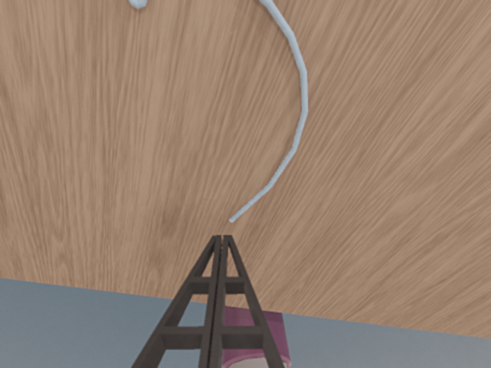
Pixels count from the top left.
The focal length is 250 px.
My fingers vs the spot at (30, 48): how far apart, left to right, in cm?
That's 9.0 centimetres to the left.

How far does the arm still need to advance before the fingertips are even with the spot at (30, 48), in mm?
The spot at (30, 48) is 57 millimetres ahead.

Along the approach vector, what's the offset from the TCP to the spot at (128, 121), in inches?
2.3 inches or so.

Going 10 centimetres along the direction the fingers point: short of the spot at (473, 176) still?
no

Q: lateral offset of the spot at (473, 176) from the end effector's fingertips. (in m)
I'd say 0.171 metres to the right.

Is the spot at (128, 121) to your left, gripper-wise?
yes

